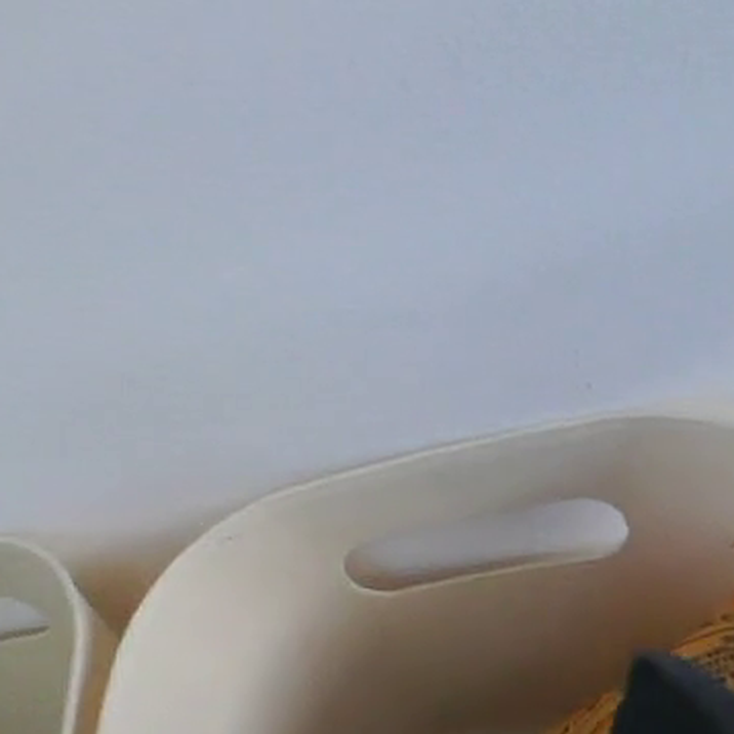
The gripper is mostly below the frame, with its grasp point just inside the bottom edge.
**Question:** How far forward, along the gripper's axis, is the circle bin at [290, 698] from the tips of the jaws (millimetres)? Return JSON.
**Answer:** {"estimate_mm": 155}

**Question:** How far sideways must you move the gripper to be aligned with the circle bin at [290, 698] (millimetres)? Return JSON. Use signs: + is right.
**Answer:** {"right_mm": 10}

